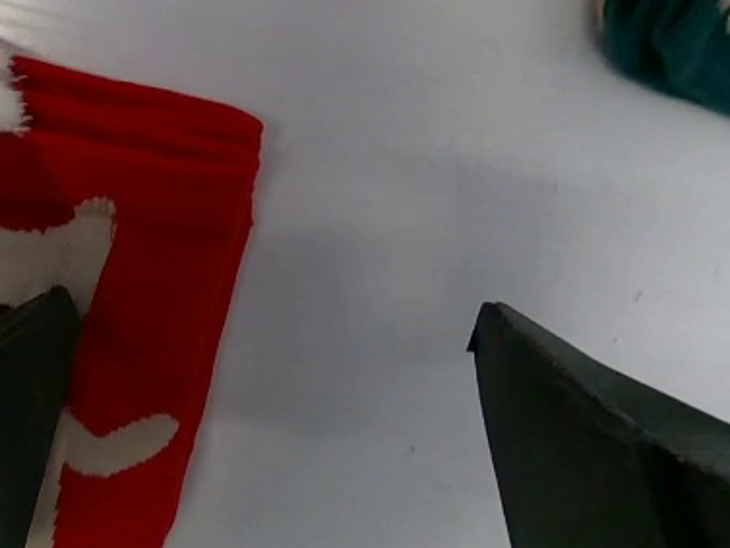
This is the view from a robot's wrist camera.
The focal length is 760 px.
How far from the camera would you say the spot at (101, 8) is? 137 millimetres
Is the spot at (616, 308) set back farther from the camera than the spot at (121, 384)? Yes
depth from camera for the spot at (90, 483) 152 millimetres
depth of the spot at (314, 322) 171 millimetres
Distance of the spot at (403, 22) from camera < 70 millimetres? No
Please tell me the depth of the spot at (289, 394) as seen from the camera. 174 millimetres
